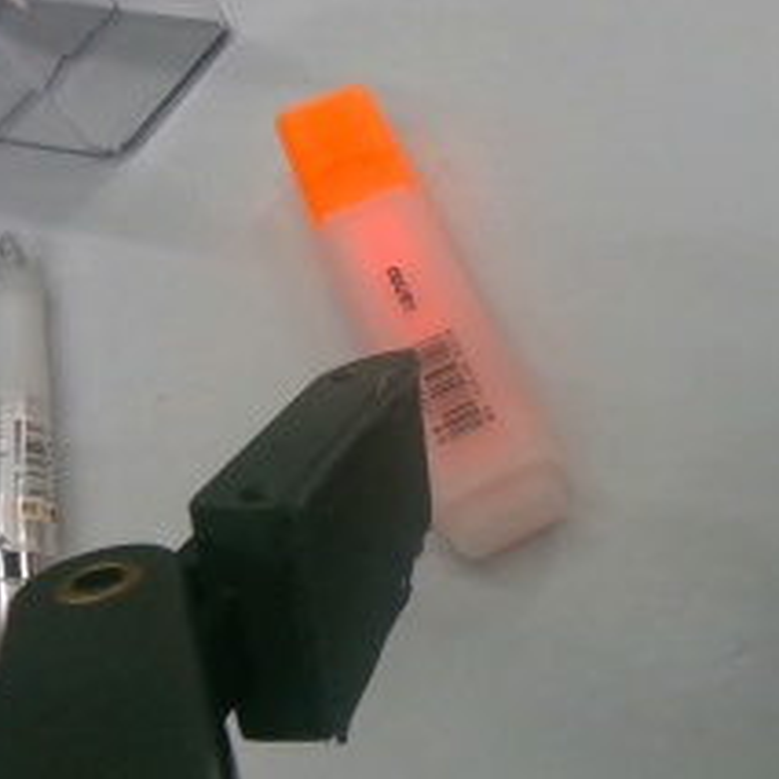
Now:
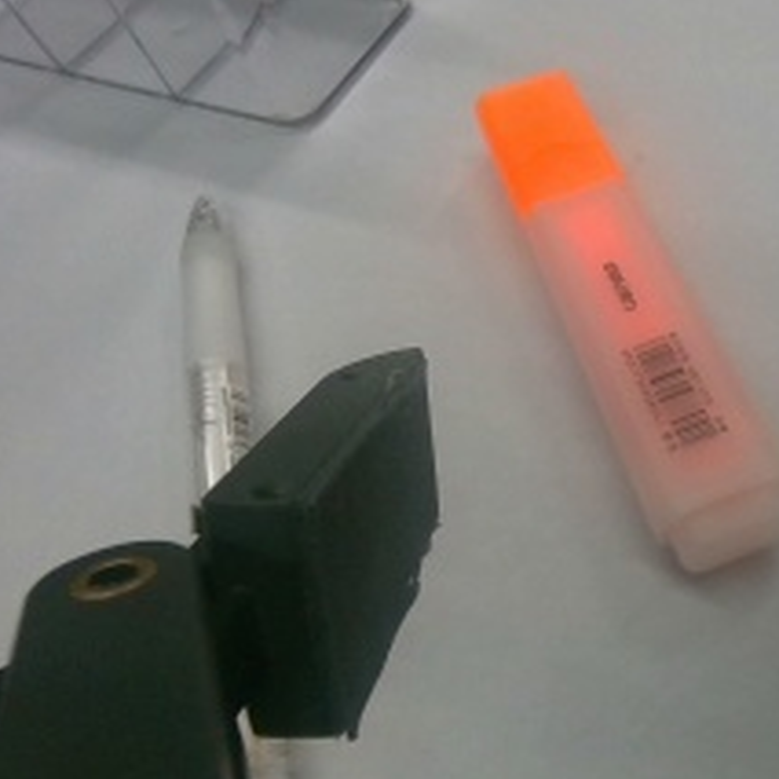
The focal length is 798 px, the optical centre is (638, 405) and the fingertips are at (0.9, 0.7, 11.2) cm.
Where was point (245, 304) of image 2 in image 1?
[51, 336]
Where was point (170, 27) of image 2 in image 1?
out of view
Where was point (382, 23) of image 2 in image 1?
[197, 50]
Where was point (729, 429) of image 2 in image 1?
[497, 418]
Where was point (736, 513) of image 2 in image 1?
[503, 498]
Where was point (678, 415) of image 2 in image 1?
[448, 407]
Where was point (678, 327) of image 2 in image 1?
[456, 324]
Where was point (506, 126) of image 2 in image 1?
[303, 142]
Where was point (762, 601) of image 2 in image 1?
[543, 581]
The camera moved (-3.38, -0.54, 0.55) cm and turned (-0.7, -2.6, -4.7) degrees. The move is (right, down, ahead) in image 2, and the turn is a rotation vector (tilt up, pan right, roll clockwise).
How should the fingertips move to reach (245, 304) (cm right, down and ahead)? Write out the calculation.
In image 1: (51, 336)
Lens distortion: small
With the camera's turn undone = (51, 336) rotated by (0.7, 2.6, 4.7) degrees = (112, 283)
Shift in x = 112 − 245 = -133 px
Pixels from centre = 112 − 638 = -526 px
Depth = (focal length × move right − pixels from centre × move ahead) ÷ shift = (798 × (-3.38) − (-526) × 0.55) ÷ (-133) = (-2697.24 − (-289.3)) ÷ (-133) = -2407.94 ÷ (-133) = 18.1 cm
Right of the camera = (x − centre x) × depth ÷ focal length = (245 − 638) × 18.1 ÷ 798 = -8.9 cm
Down from the camera = (y − centre y) × depth ÷ focal length = (304 − 405) × 18.1 ÷ 798 = -2.3 cm
Offset = (right, down, depth) − fingertips = (-8.9, -2.3, 18.1) − (0.9, 0.7, 11.2) = (-9.8, -3.0, 6.9) cm
Would closing now pinch that exact spot? no
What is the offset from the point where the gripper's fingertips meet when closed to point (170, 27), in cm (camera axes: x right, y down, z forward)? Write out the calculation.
In image 1: out of view, so can't triangulate
Estimated depth ≈ 19.0 cm
Right of the camera ≈ -11.3 cm
Down from the camera ≈ -9.1 cm
Offset = (right, down, depth) − fingertips = (-11.3, -9.1, 19.0) − (0.9, 0.7, 11.2) = (-12.2, -9.8, 7.8) cm
Would closing now pinch that exact spot? no
